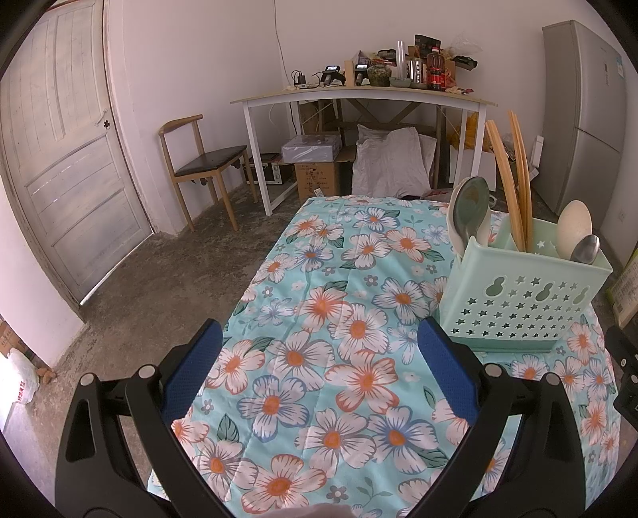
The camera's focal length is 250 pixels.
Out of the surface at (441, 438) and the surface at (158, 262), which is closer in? The surface at (441, 438).
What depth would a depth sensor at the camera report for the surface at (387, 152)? ~1.36 meters.
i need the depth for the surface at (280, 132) ~2.18 meters.
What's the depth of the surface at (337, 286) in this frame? ~0.30 meters.
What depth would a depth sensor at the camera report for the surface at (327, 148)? ~1.22 meters.
